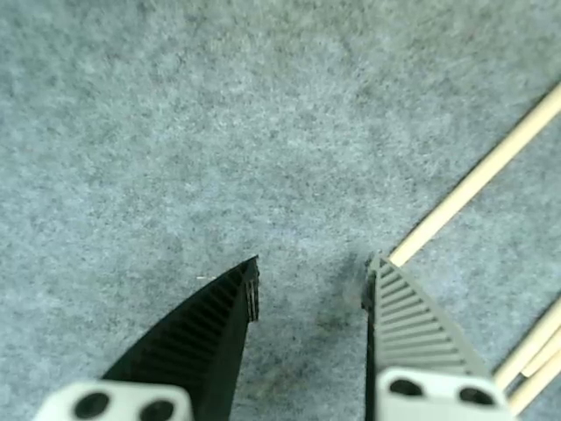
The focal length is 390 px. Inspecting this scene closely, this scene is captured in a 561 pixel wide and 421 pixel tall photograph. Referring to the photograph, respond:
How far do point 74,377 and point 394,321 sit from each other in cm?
12.7

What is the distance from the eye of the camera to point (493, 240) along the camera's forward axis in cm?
13.1

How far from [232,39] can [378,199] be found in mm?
64

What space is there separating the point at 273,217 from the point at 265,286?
2.6cm

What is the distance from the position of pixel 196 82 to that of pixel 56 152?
4.9 cm

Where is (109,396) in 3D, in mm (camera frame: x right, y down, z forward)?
(-31, 33, 71)

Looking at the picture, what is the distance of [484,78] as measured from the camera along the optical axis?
11.2 cm

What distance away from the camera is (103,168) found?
0.122 metres

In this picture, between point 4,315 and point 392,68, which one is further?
point 4,315

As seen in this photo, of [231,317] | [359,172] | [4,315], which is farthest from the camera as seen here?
[4,315]

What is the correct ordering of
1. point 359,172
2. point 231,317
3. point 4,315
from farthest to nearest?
1. point 4,315
2. point 359,172
3. point 231,317

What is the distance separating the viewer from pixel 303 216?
4.95 inches

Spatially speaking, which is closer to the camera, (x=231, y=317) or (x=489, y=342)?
(x=231, y=317)

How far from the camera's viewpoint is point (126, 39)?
109 millimetres

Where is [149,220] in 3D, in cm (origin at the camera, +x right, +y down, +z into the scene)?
(-4.2, 0.3, 12.7)

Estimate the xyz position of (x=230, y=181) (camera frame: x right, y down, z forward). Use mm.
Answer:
(-15, -9, 121)

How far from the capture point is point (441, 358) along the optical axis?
0.267ft

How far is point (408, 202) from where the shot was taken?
125 millimetres

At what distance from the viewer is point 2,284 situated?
138mm

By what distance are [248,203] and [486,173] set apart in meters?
0.072

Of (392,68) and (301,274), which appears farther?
(301,274)

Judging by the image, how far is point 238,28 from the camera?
10.7cm

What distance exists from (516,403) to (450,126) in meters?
0.111
